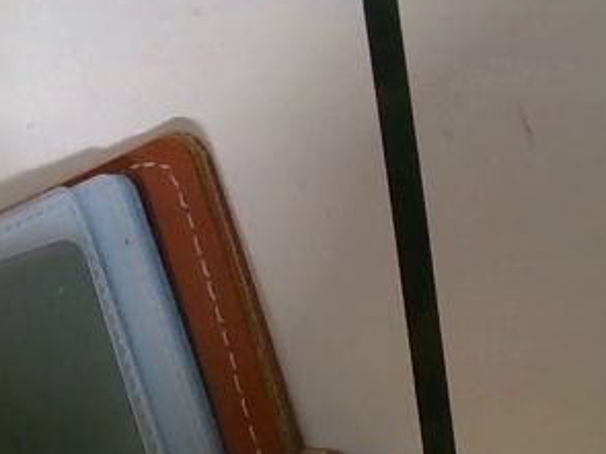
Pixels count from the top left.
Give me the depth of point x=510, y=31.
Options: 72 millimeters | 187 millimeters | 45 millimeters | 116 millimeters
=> 72 millimeters
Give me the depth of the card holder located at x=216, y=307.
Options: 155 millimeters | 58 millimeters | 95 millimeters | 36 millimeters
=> 95 millimeters
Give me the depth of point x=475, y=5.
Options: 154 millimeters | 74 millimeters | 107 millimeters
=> 74 millimeters
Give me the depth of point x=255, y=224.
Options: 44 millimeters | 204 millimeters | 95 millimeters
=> 95 millimeters
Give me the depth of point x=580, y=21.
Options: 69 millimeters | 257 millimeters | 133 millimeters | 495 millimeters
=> 69 millimeters
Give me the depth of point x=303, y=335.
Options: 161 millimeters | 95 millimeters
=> 95 millimeters
